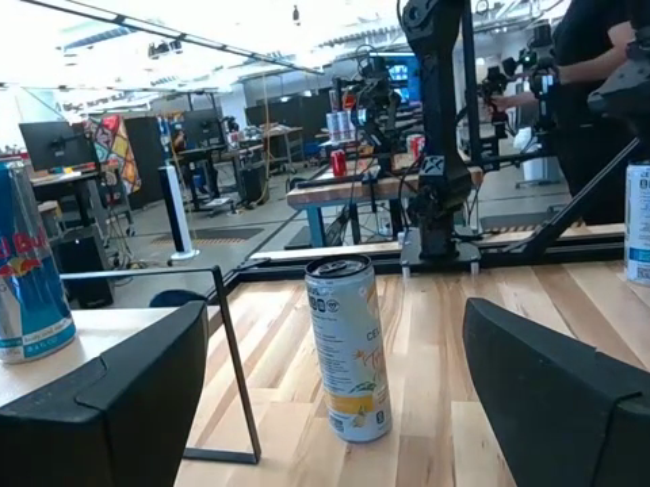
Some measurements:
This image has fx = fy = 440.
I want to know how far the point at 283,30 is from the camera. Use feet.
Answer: 16.3 feet
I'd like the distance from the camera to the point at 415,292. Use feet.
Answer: 2.2 feet
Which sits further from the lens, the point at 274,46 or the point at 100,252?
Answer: the point at 274,46
